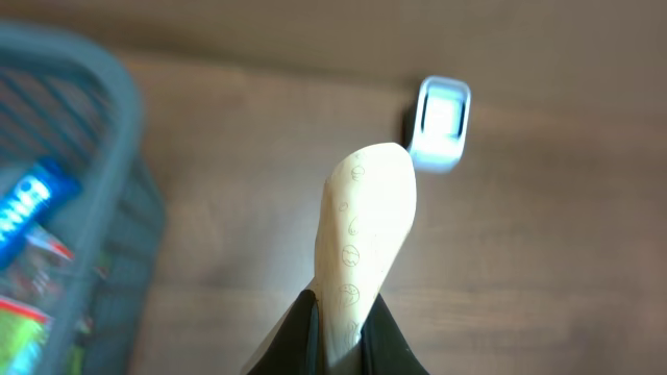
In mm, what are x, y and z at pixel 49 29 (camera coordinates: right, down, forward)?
(-466, -260, 546)

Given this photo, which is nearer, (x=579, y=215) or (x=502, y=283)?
(x=502, y=283)

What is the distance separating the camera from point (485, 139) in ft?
2.127

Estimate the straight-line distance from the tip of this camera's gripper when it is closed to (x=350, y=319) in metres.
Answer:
0.022

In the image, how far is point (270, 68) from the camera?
60.2cm

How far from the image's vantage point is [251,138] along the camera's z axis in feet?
1.828

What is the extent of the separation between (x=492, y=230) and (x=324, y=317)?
1.933 ft

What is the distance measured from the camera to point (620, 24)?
50.0 centimetres

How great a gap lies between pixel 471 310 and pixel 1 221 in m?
0.662

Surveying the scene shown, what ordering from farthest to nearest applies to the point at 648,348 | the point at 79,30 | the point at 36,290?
the point at 648,348
the point at 79,30
the point at 36,290

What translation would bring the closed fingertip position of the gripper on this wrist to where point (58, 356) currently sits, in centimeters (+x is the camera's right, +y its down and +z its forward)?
(-16.1, 6.5, 10.2)

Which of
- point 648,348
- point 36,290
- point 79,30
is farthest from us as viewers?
point 648,348

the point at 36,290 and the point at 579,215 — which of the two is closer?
the point at 36,290

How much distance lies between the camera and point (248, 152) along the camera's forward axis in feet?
1.799

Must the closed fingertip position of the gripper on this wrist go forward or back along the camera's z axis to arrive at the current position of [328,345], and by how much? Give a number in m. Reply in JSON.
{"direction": "back", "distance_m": 0.022}

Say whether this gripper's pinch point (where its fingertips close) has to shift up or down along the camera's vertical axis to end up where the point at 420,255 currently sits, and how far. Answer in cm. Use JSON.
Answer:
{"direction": "down", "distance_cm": 7.6}

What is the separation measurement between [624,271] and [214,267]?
72.8cm

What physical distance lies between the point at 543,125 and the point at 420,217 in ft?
1.152

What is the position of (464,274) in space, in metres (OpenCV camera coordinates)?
(0.214, 0.142, 0.560)

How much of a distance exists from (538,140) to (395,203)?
2.327 feet

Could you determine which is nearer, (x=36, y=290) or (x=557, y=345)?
(x=36, y=290)

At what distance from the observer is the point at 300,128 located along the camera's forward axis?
57.9 centimetres

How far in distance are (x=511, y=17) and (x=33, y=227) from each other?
72.0 cm

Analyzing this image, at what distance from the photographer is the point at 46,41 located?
0.811ft

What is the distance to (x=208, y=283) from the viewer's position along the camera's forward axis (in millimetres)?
481

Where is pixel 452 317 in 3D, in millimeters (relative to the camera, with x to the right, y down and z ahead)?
(187, 204, 535)

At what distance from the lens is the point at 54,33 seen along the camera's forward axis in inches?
9.87
